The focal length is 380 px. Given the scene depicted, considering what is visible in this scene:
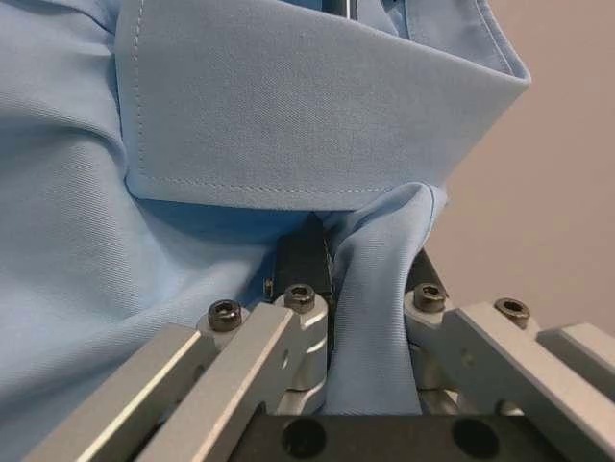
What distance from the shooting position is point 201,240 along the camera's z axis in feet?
0.645

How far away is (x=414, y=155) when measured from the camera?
0.187 metres

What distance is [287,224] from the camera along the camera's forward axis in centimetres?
20.5

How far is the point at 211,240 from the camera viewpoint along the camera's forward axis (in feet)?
0.652

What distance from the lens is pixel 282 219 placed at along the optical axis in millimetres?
204

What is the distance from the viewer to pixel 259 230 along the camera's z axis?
0.670 feet

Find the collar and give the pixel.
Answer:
[288, 106]

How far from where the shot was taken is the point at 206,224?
19.7 centimetres
